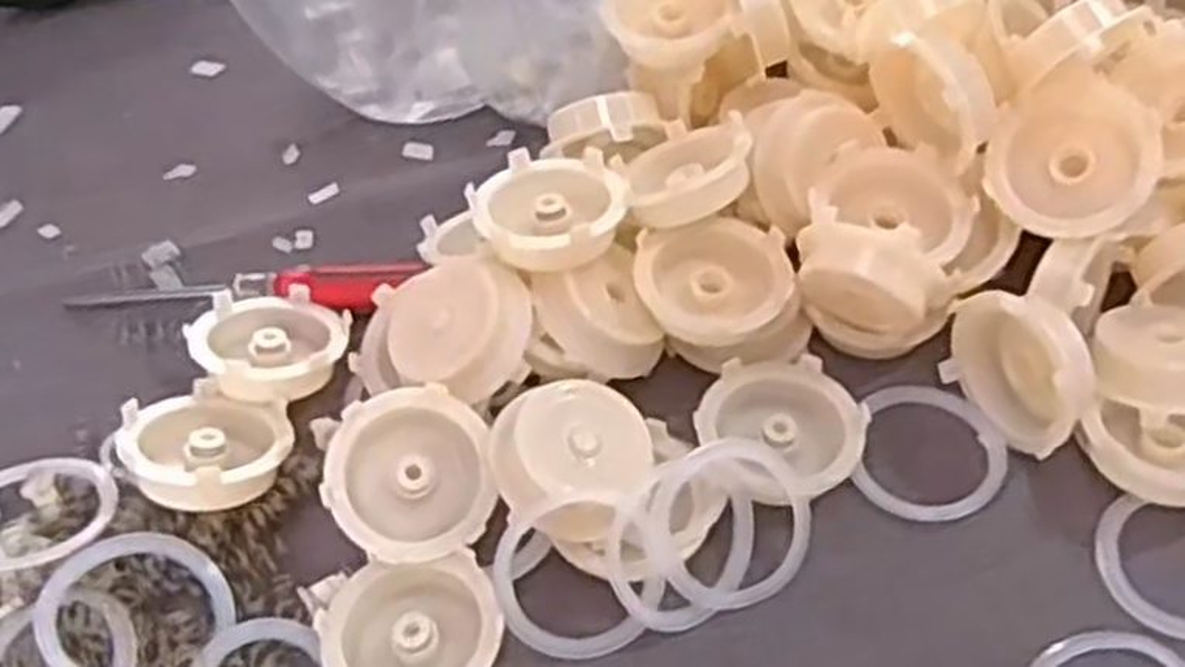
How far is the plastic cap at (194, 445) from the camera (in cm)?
38.5
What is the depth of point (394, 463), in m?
0.36
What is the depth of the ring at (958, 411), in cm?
39.6
